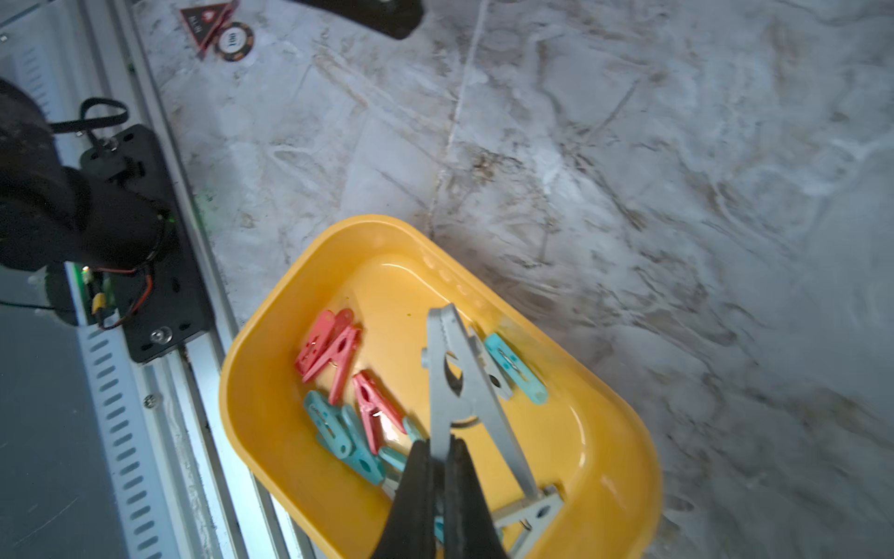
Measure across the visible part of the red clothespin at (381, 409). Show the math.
True size ~ 2.4 cm
Opposite edges: (361, 415), (393, 406)
Size in pixels = sqrt((393 - 361)**2 + (415 - 406)**2) = 33 px
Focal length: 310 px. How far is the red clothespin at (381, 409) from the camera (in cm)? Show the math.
Distance from the camera = focal length * true size / size in pixels = 310 * 2.4 / 33 = 22.5 cm
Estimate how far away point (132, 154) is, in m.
0.288
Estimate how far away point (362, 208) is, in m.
0.273
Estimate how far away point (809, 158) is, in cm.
25.0
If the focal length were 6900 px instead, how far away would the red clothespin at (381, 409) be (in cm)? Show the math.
Distance from the camera = focal length * true size / size in pixels = 6900 * 2.4 / 33 = 501.8 cm
